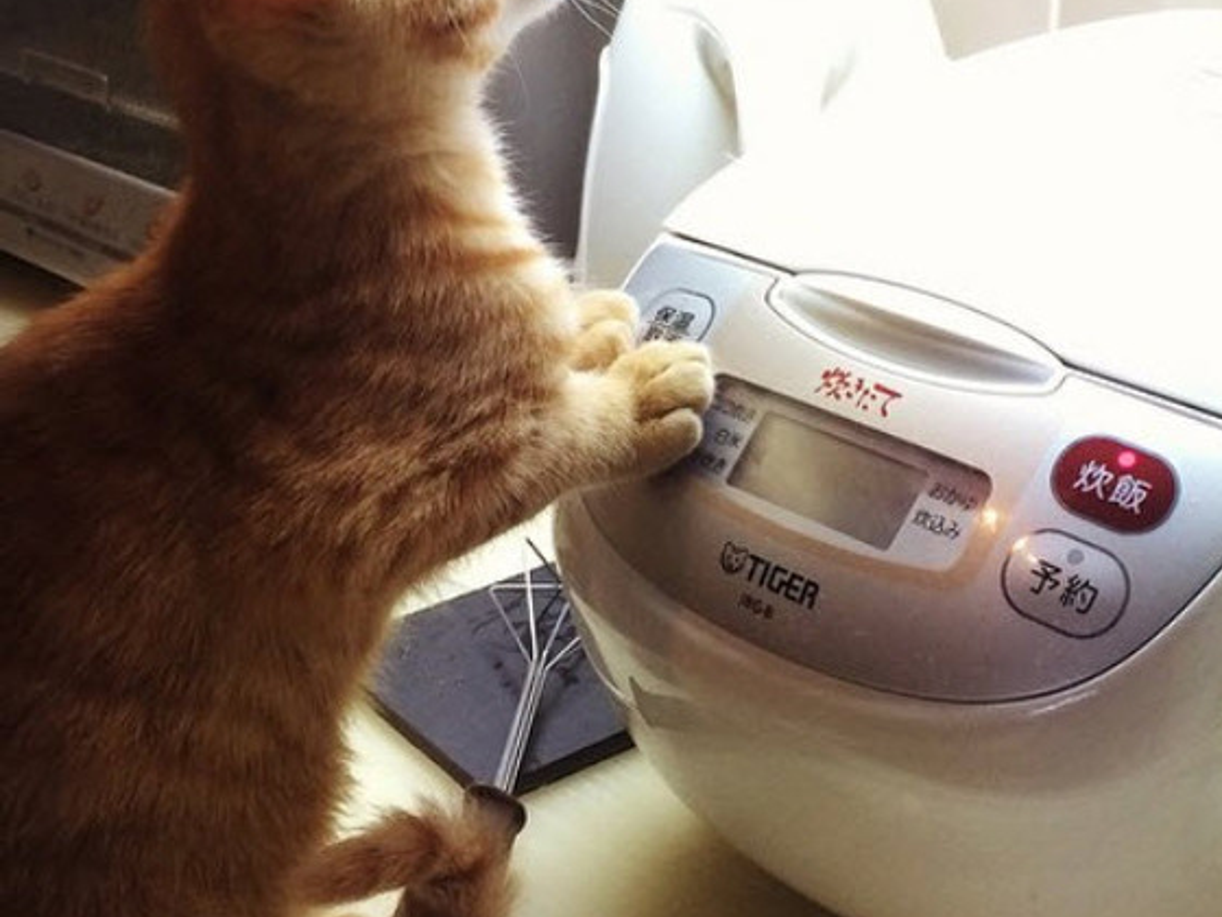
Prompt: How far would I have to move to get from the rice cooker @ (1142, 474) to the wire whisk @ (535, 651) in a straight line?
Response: Around 29.7 cm, point to point.

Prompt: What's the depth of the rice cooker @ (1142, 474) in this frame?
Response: Around 70.3 cm.

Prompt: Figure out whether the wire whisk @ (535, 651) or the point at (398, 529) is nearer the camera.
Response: The point at (398, 529).

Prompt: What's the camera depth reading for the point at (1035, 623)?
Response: Depth: 69.7 cm.

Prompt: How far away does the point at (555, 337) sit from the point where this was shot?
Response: I'd estimate 80.9 cm.

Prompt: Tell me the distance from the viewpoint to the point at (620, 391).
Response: It's 76.3 cm away.

